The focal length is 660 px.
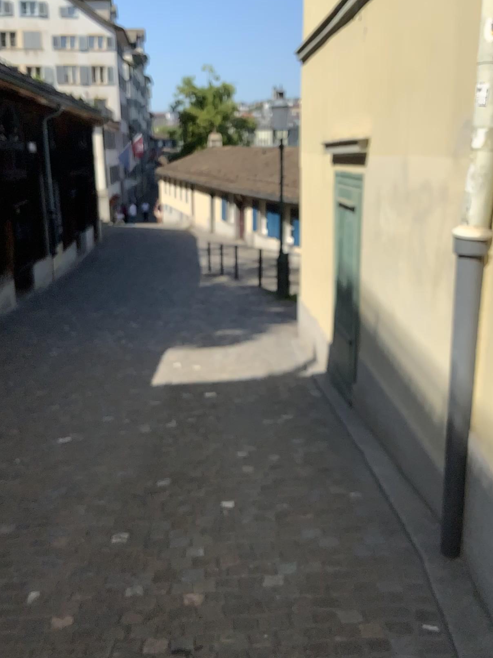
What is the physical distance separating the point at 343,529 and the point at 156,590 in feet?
3.23

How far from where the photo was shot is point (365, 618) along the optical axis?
2.47 m

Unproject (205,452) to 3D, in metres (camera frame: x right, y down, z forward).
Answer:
(-0.28, 0.85, 4.53)

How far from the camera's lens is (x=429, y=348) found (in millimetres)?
3280

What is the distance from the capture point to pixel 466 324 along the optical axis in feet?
8.79

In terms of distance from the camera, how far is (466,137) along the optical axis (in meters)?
2.76

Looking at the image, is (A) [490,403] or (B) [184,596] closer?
(A) [490,403]

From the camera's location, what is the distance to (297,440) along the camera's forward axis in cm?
471

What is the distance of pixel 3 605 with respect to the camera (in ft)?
8.98

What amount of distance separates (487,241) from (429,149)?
2.94 ft

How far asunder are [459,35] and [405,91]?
0.91 meters

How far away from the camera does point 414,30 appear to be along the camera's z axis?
11.7 ft

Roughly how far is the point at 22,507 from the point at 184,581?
1388mm

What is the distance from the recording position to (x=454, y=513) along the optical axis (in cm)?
278

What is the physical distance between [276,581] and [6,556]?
4.36ft

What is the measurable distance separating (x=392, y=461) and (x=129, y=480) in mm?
1603

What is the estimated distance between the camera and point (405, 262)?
3.73m

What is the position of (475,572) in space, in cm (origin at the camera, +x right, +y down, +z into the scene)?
(87, 92, 250)

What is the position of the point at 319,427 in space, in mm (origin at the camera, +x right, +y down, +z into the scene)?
(550, 749, 4993)
